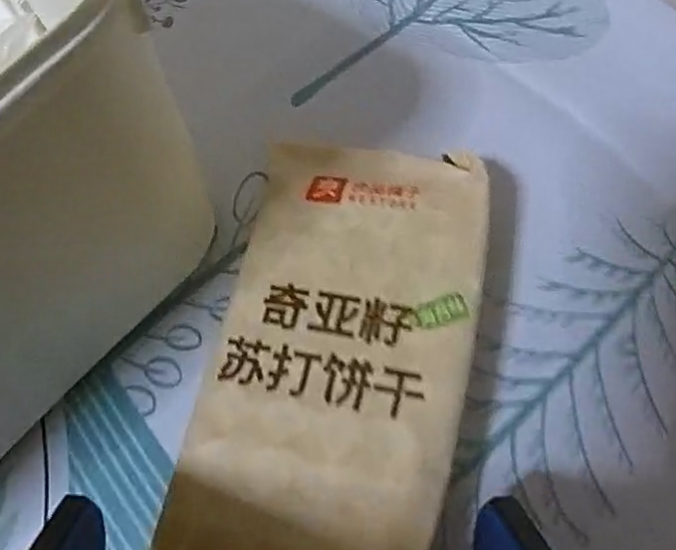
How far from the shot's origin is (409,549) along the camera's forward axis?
111mm

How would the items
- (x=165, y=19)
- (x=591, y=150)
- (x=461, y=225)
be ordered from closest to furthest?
1. (x=461, y=225)
2. (x=591, y=150)
3. (x=165, y=19)

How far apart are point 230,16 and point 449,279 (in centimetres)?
13.5

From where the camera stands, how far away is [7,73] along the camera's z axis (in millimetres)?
77

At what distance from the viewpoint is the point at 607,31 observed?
18.0cm

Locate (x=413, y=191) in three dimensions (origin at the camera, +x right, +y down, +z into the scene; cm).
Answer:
(1.8, -2.0, 14.5)

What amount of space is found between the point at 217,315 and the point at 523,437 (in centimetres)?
8.1

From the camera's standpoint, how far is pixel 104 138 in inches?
3.98

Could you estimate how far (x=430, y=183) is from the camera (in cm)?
14.6

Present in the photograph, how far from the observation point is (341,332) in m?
0.132

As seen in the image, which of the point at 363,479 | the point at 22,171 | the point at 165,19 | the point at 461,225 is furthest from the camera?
the point at 165,19

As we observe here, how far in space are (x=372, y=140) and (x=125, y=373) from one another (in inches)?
3.68

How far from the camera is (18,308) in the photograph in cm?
11.0

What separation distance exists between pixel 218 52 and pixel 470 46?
0.084 metres

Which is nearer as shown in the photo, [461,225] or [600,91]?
[461,225]

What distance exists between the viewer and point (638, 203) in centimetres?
15.2

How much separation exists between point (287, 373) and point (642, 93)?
0.452 feet

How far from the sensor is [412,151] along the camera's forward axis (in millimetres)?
168

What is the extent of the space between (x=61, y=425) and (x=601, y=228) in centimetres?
15.3

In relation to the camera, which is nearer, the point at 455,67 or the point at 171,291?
the point at 171,291

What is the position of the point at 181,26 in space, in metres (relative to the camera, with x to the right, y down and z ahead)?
(-0.056, -0.093, 0.208)

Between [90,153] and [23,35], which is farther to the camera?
[23,35]

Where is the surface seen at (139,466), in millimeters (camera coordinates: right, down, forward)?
(-49, 47, 139)
